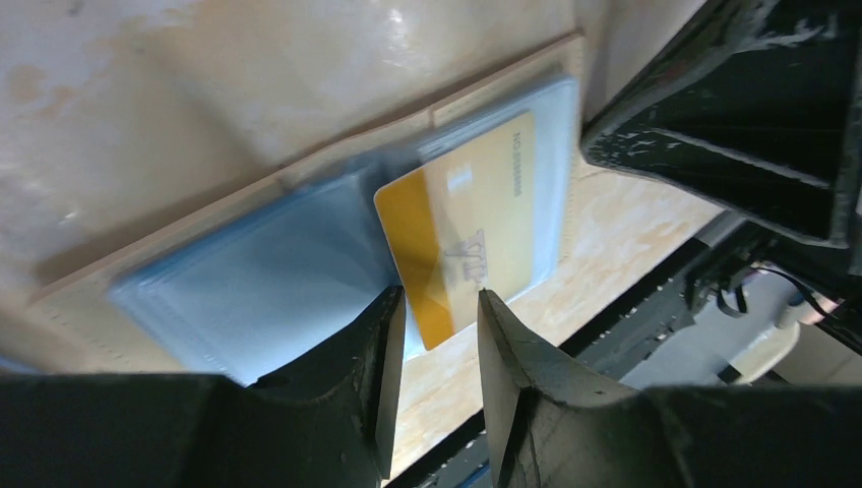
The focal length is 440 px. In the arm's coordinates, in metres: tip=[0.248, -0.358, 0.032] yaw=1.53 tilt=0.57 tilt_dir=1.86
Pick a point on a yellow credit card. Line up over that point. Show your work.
Yellow credit card: pixel (456, 207)
Spot straight below the gripper: (429, 290)
Offset right in the picture ≈ 0.011 m
Offset up in the picture ≈ 0.029 m
Picture right, in the arm's axes = (cos(yaw), sin(yaw)) = (cos(1.53), sin(1.53)) = (0.041, 0.999)
Picture up, in the arm's axes = (-sin(yaw), cos(yaw)) = (-0.999, 0.041)
Move = offset right × picture right + offset up × picture up = 0.011 × (0.041, 0.999) + 0.029 × (-0.999, 0.041) = (-0.029, 0.012) m
New position = tip + move = (0.248, -0.358) + (-0.029, 0.012) = (0.219, -0.346) m
Length of the move = √((-0.029)² + 0.012²) = 0.031 m
Already lined up (within 0.02 m)? 0.031 ≥ 0.02, so no
